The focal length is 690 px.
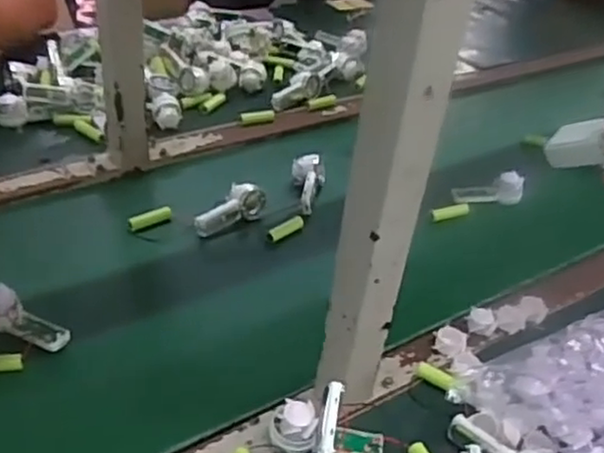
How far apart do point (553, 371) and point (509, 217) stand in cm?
32.9

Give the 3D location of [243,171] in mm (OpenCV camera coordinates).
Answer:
(-74, -68, 882)

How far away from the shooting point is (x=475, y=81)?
1.204m

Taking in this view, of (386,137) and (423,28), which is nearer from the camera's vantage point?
(423,28)

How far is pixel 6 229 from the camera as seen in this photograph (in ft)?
2.467

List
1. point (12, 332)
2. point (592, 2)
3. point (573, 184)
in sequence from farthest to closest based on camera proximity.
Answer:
point (592, 2)
point (573, 184)
point (12, 332)

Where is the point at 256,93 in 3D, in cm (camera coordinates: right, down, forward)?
(-6.7, -19.4, 104.2)

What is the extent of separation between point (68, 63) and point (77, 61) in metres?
0.013

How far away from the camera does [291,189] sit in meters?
0.858

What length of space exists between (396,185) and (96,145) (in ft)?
1.774

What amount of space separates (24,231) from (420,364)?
446 mm

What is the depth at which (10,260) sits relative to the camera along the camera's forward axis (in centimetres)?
71.3

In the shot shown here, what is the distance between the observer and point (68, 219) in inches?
30.57

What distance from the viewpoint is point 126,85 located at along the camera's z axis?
787 millimetres

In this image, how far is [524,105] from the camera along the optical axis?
3.562 feet

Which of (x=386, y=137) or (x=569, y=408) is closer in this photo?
(x=386, y=137)

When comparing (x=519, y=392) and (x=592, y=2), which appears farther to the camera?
(x=592, y=2)

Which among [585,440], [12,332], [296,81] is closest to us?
[585,440]

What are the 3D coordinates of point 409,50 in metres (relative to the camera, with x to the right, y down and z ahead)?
(0.061, -0.098, 0.399)

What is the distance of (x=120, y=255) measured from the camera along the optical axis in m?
0.739

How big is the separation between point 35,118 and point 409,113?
2.091 feet

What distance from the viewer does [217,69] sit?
986 mm

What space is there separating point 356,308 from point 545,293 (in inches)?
12.81
